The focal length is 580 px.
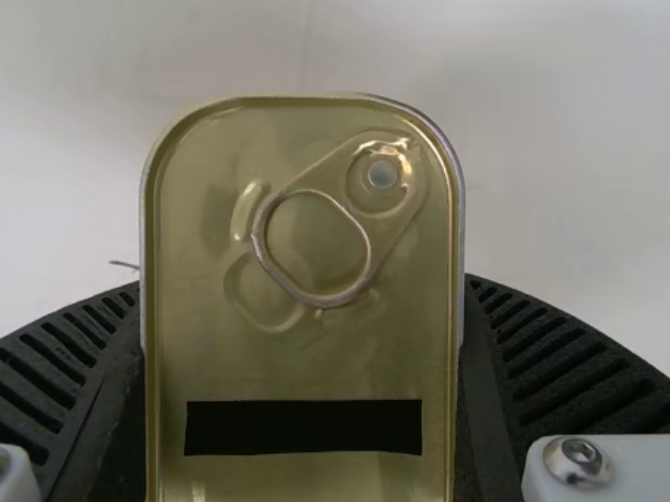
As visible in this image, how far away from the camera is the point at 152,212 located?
9.6 centimetres

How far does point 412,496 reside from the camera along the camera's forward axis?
3.75 inches

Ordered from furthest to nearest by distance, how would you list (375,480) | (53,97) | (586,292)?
(53,97) → (586,292) → (375,480)

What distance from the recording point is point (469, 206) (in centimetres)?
21.8

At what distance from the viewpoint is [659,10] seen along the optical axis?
0.706 ft

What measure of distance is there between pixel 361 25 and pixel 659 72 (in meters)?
0.116

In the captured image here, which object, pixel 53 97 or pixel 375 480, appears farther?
pixel 53 97

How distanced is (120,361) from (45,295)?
16.2 cm

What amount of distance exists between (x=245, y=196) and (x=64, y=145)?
0.557 feet

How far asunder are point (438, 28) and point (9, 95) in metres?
0.176

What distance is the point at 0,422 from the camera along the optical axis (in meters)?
0.075

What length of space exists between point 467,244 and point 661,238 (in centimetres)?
7.3

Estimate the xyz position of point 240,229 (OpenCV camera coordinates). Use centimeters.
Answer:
(-1.6, -0.3, 9.6)

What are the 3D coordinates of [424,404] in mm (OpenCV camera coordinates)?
(15, 26, 96)

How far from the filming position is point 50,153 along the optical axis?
0.766ft

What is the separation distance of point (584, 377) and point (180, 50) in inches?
8.04

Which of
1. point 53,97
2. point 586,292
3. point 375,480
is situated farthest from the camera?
point 53,97

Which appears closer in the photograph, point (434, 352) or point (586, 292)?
point (434, 352)

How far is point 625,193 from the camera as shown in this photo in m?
0.213

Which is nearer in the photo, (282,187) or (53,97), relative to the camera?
(282,187)

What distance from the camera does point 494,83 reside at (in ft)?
0.719

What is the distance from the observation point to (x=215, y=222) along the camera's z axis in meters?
0.096

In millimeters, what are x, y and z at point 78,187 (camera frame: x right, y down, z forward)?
(-103, -25, 232)
